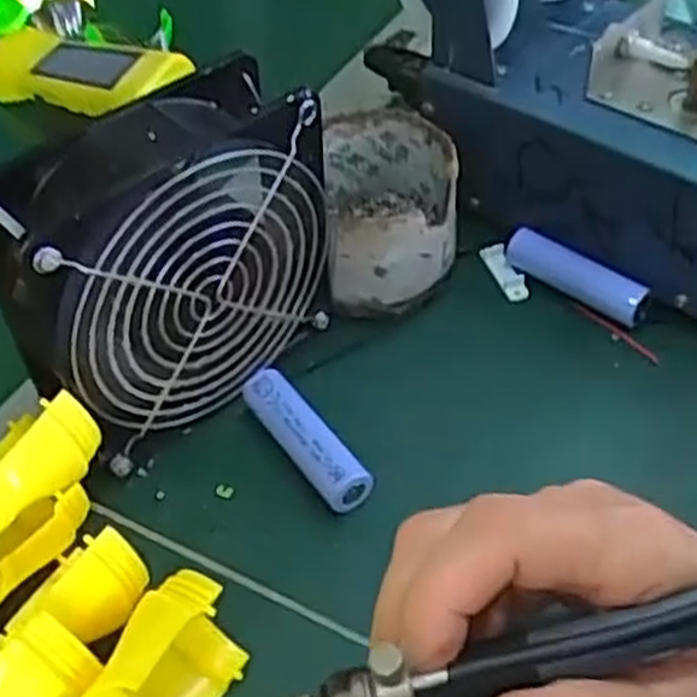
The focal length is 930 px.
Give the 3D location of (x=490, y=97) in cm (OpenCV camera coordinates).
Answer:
(6.1, -10.8, 40.1)

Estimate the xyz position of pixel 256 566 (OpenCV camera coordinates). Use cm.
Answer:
(-3.3, 7.7, 32.8)

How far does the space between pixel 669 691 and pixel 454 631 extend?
60 mm

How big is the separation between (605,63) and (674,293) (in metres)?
0.10

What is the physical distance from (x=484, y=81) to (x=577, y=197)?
0.213 ft

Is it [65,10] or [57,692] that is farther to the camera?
[65,10]

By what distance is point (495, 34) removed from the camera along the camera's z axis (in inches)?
15.17

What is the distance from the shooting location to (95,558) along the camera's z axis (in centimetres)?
28.5

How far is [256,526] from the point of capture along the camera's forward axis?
0.34 meters

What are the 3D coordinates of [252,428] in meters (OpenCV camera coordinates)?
(-0.038, 0.032, 0.365)

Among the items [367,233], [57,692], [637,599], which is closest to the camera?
[637,599]

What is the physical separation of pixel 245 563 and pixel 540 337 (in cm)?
16.5

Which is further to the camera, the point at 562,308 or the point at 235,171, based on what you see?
the point at 562,308

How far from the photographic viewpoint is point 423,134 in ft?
1.36

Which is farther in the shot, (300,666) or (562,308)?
(562,308)

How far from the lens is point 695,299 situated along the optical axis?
38.7 cm

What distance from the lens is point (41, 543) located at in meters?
0.30

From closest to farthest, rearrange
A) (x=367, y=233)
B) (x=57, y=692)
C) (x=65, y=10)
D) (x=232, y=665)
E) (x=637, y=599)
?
(x=637, y=599)
(x=57, y=692)
(x=232, y=665)
(x=367, y=233)
(x=65, y=10)

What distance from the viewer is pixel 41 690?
0.835ft

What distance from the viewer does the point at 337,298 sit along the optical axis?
0.40 m

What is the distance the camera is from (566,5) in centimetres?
43.0

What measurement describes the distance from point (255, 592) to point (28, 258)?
13.5 cm

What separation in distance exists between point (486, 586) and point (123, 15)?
3.071 ft
